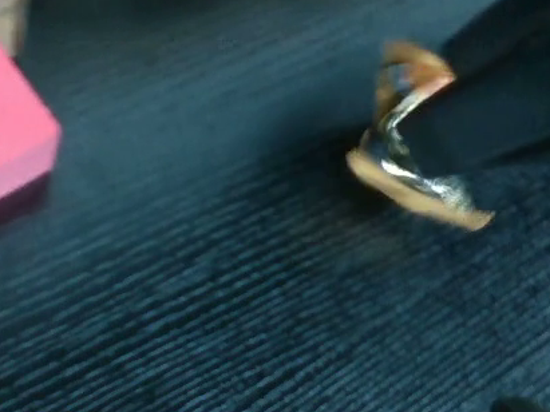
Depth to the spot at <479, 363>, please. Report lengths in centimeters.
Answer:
approximately 30.3 centimeters
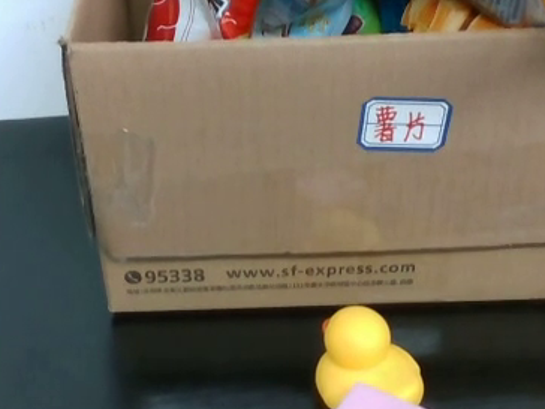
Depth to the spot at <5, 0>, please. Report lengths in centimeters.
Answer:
approximately 61.1 centimeters
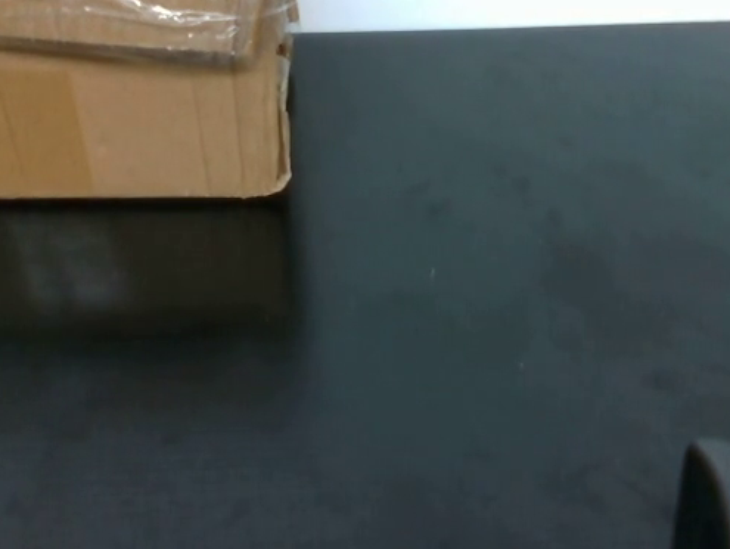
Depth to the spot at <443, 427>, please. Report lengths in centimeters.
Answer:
approximately 38.2 centimeters
